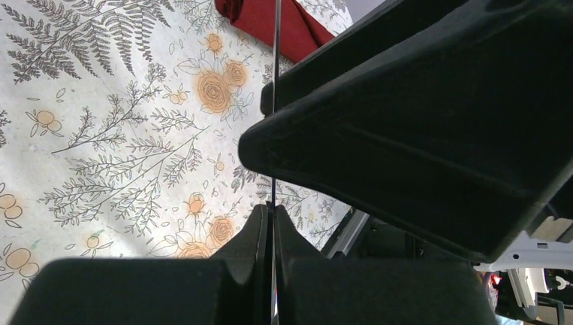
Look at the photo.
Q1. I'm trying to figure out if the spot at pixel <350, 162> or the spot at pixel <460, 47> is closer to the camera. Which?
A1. the spot at pixel <460, 47>

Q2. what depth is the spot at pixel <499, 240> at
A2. approx. 8.5 cm

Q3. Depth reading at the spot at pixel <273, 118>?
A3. approx. 10.1 cm

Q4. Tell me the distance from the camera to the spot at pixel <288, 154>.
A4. approx. 10.2 cm

